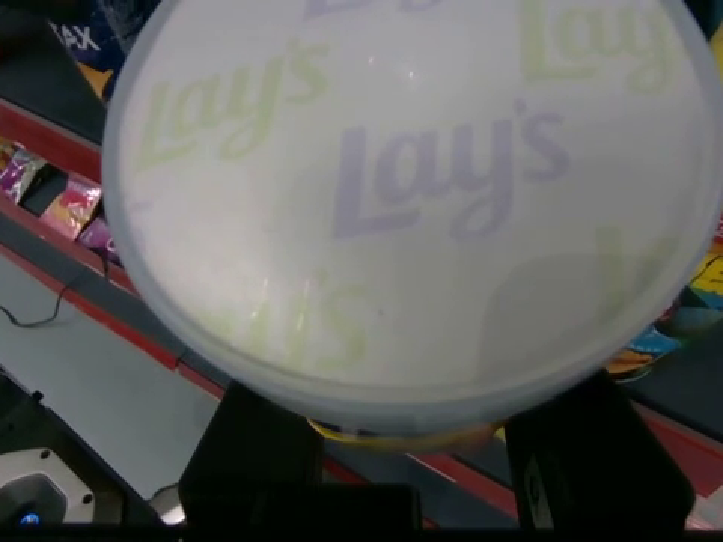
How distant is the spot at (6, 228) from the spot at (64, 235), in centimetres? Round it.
73
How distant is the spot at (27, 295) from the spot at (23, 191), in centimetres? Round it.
59
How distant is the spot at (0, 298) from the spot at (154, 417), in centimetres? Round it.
65
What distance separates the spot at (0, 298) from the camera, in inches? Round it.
58
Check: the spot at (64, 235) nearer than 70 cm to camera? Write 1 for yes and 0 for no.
0
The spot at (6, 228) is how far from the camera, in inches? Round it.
60
